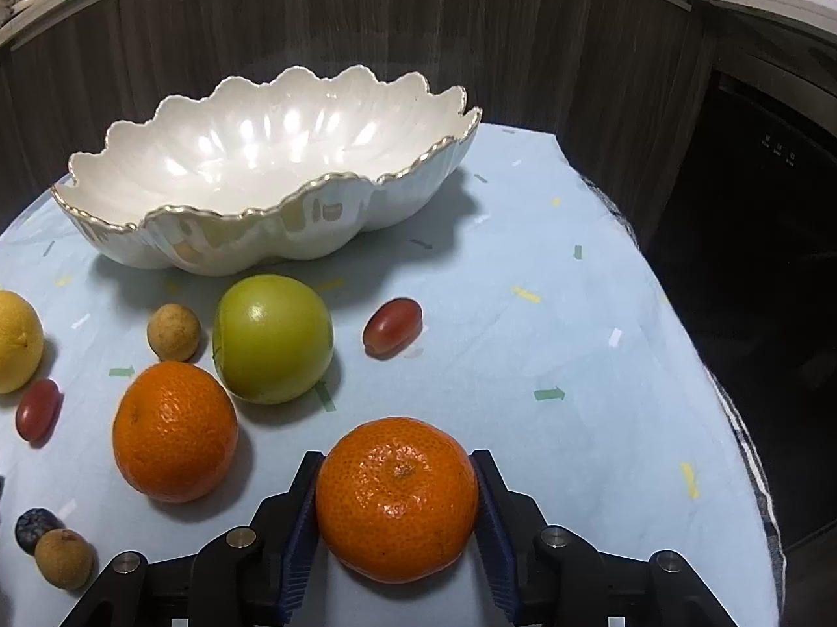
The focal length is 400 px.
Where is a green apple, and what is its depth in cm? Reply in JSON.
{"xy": [273, 326], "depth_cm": 12.5}
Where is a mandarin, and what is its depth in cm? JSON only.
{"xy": [396, 491], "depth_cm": 8.9}
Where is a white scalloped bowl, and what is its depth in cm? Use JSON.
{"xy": [236, 177], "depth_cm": 27.3}
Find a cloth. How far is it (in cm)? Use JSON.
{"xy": [554, 356], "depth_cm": 16.6}
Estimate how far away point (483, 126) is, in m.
0.359
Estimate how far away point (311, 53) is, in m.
0.473
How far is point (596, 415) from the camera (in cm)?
14.6
